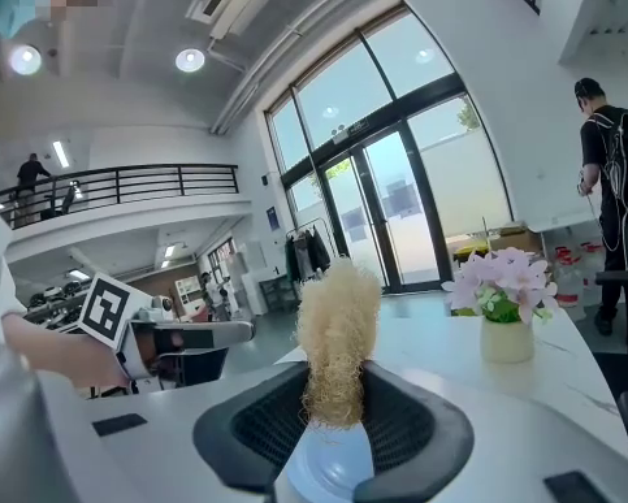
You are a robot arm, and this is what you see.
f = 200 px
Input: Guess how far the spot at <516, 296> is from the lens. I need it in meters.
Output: About 0.19 m.
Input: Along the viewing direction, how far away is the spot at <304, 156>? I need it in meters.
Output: It's about 3.66 m away.
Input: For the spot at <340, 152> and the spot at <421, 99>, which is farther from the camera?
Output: Looks like the spot at <340, 152>.
